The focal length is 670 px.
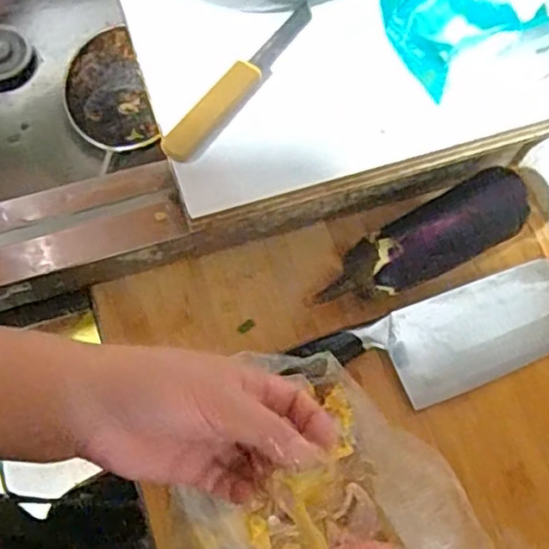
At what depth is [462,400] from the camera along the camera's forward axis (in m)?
0.521

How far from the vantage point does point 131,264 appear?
537 mm

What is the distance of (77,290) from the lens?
1.806ft

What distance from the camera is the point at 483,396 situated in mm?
524

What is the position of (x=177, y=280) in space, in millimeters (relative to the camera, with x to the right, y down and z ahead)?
(-82, 5, 555)

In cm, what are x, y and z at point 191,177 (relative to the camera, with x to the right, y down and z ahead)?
(-6.1, -7.0, 48.6)

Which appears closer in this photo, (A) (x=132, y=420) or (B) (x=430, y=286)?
(A) (x=132, y=420)

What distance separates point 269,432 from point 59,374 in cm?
10.5

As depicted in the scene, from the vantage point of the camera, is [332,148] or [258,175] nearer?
[258,175]

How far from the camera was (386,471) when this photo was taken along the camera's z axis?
45.7 centimetres

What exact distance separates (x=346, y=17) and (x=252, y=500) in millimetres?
397

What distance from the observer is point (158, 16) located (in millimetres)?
656

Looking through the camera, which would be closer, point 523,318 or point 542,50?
point 542,50

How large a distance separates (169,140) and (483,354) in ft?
0.968

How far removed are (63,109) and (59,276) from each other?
390 millimetres

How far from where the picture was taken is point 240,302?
1.810ft

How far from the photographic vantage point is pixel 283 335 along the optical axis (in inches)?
21.12

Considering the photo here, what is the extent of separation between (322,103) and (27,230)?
10.25 inches

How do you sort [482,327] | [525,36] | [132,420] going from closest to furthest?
[132,420], [525,36], [482,327]

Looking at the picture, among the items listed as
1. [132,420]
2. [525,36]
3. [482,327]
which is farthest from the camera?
[482,327]

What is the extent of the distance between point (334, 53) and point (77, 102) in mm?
385

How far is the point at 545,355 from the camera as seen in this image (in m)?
0.540

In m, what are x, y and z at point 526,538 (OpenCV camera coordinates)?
(0.182, 0.192, 0.488)
